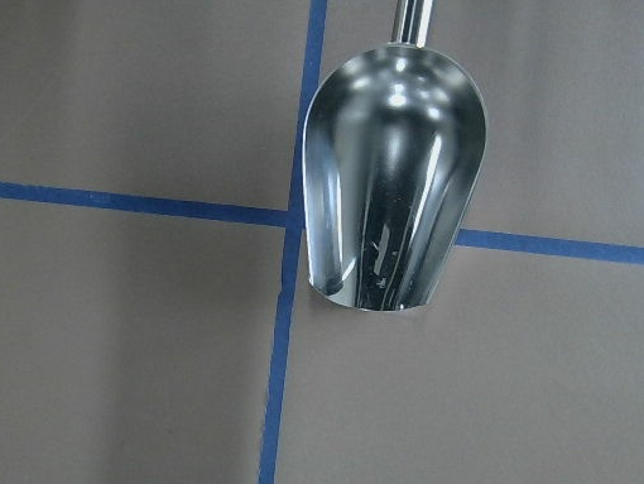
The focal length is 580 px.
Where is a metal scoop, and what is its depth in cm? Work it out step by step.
Position in the image: (395, 183)
Edge pixels: (303, 139), (485, 139)
Size in pixels = 485 - 303 = 182 px
Actual size ≈ 9.6 cm
Distance from the camera = focal length × actual size / size in pixels = 580 × 9.6 / 182 = 30.6 cm
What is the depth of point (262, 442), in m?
0.360
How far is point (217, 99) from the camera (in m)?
0.355
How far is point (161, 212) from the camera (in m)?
0.359
